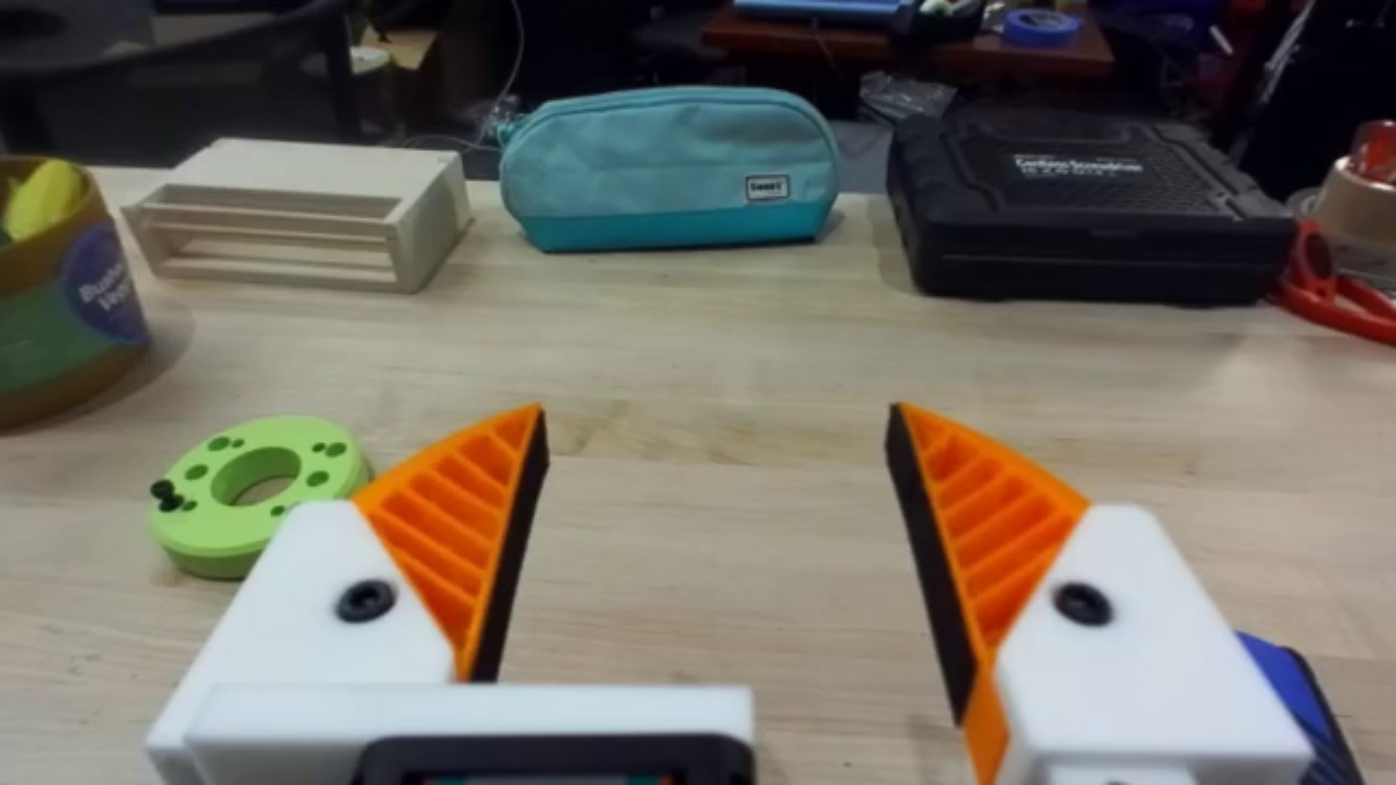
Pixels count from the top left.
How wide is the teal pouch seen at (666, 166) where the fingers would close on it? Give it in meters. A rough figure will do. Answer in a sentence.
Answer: The physical width of the teal pouch seen at (666, 166) comes out to 0.11 m.
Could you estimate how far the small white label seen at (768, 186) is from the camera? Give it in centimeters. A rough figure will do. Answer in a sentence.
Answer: Seen from the camera, the small white label seen at (768, 186) lies at a depth of 56 cm.
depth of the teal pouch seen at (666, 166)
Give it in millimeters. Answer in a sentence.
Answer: From the lens, the teal pouch seen at (666, 166) is about 548 mm away.
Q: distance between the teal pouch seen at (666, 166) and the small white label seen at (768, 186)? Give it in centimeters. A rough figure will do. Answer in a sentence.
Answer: The direct distance between the teal pouch seen at (666, 166) and the small white label seen at (768, 186) works out to 7 cm.
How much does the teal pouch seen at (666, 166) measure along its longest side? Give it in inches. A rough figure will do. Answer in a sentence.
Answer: The object referred to as the teal pouch seen at (666, 166) is roughly 9 in long.
